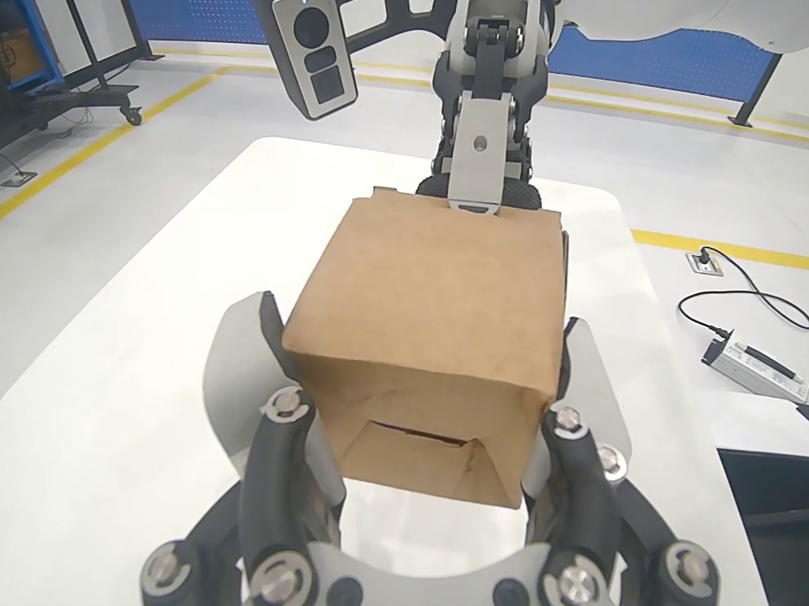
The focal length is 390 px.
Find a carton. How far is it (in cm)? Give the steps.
Position in the image: (432, 311)
Edges: (286, 325), (558, 363)
Size in pixels = √((558 - 286)² + (363 - 325)²) = 275 px
Actual size ≈ 7.3 cm
Depth = focal length × actual size / size in pixels = 390 × 7.3 / 275 = 10.4 cm
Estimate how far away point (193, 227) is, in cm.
46.0
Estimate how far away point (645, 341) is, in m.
0.409
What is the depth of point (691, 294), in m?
1.406
